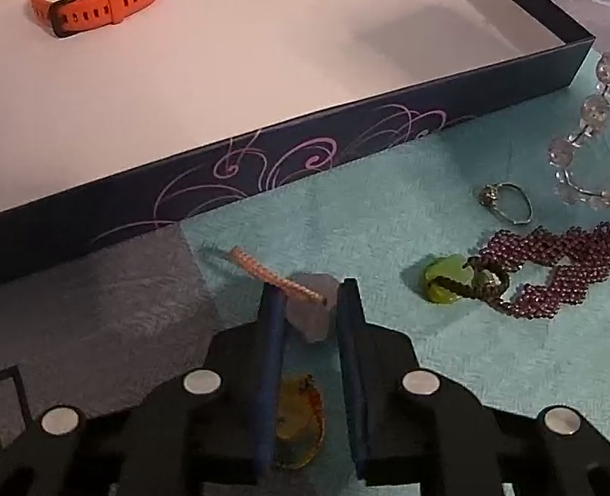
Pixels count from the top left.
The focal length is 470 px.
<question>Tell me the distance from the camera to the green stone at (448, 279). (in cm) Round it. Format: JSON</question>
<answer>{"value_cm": 13}</answer>
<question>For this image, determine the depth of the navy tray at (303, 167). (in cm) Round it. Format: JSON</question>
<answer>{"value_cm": 15}</answer>
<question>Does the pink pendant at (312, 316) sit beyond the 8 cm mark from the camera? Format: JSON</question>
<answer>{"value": true}</answer>
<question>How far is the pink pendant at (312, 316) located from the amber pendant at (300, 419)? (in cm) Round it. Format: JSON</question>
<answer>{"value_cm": 3}</answer>
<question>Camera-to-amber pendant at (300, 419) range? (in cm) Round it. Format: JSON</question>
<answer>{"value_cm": 11}</answer>
